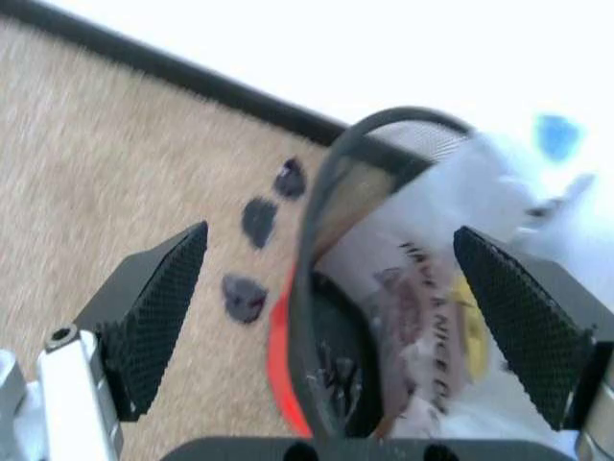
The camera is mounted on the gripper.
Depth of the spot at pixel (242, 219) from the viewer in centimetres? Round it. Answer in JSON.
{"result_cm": 47}
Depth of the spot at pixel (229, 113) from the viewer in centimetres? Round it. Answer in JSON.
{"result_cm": 51}
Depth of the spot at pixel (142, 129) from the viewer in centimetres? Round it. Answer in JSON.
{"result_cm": 47}
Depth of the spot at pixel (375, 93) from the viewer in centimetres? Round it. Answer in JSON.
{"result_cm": 46}
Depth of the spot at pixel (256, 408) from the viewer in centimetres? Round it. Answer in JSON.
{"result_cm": 40}
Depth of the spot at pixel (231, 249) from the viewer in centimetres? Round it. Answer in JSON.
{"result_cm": 45}
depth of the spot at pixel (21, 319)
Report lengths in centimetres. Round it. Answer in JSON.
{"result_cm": 35}
